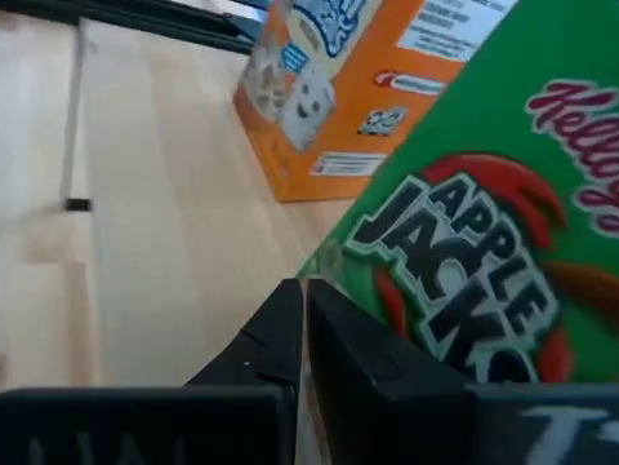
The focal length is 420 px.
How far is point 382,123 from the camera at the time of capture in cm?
16.4

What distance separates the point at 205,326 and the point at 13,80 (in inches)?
13.74

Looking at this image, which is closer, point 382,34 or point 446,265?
point 446,265

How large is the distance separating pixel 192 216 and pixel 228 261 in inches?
0.91

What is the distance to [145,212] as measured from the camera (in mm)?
149

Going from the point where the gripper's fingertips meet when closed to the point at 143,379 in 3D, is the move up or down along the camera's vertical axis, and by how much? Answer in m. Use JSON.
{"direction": "down", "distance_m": 0.023}

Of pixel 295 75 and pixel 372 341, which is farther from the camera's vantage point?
pixel 295 75

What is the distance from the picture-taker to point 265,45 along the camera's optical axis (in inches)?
7.40

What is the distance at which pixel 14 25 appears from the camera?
38.5 cm

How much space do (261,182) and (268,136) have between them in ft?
0.07

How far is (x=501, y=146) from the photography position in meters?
0.08

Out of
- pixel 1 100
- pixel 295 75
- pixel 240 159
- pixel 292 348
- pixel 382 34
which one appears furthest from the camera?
pixel 1 100

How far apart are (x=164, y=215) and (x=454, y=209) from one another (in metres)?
0.11

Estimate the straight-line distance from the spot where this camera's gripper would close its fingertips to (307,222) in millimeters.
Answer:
80

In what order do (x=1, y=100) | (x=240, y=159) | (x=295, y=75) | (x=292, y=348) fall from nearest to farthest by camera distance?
(x=292, y=348), (x=295, y=75), (x=240, y=159), (x=1, y=100)

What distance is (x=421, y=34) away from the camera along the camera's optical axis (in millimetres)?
133

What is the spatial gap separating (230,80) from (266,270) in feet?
0.40

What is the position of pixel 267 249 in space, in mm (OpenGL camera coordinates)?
(-17, -7, -166)

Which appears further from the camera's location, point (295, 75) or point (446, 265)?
point (295, 75)

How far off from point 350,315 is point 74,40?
1.534 ft

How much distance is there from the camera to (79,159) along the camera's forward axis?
0.33 m

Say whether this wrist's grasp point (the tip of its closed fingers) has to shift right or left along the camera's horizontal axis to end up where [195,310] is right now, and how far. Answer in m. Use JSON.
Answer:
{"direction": "left", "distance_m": 0.038}

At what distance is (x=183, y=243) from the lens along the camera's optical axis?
0.489ft

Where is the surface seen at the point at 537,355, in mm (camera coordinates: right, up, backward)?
(35, -19, -68)

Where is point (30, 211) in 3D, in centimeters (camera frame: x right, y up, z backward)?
(-19.8, 1.5, -28.1)

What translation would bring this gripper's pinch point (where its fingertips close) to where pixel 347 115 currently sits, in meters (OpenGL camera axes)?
(0.013, 0.060, -0.043)

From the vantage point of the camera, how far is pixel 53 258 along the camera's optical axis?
0.27m
